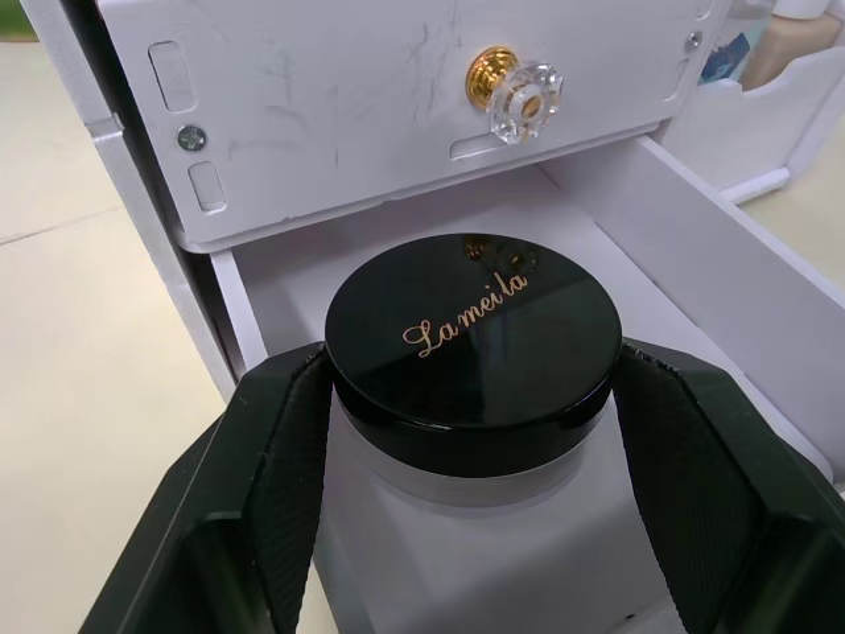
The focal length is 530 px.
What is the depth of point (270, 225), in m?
0.12
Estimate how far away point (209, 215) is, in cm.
10.8
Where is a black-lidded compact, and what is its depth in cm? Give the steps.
Pixel: (473, 344)
Edges: (332, 356), (617, 356)
Size in the image = 617 − 332 = 285 px
True size ≈ 4.7 cm
Distance = focal length × true size ÷ size in the image = 530 × 4.7 ÷ 285 = 8.7 cm
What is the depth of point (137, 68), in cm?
8.5
